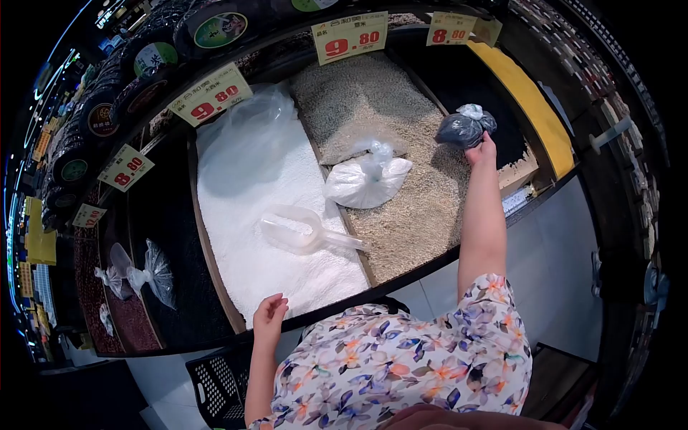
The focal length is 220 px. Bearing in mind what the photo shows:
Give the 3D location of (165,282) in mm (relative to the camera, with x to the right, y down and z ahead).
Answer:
(-560, 186, 517)

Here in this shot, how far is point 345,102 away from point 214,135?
46.6 cm

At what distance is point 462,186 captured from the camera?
54.6 cm

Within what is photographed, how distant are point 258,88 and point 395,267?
609 mm

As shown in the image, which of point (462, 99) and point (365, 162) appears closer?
point (365, 162)

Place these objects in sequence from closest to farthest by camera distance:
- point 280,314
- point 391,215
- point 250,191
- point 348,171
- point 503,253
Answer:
point 503,253 < point 280,314 < point 348,171 < point 391,215 < point 250,191

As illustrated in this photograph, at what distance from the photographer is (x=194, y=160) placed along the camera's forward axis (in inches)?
24.32

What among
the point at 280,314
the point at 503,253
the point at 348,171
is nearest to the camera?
the point at 503,253

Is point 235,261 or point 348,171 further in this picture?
point 235,261

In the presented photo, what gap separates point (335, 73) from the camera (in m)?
0.574

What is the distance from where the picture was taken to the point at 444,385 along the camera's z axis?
0.169 meters

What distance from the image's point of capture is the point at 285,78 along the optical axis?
2.072 ft

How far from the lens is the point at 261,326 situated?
1.242ft

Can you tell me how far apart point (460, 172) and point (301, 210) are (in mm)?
463

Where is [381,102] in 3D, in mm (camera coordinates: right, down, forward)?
(122, -366, 588)

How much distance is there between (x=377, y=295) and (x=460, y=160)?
0.455 metres

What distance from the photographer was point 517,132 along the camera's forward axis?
596 millimetres

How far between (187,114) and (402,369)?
746 mm

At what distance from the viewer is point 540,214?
1140 millimetres

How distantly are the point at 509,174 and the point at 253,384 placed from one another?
93.3cm

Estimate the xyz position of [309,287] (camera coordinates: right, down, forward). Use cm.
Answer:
(-8.0, 16.0, 53.7)

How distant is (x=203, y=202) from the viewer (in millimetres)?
586
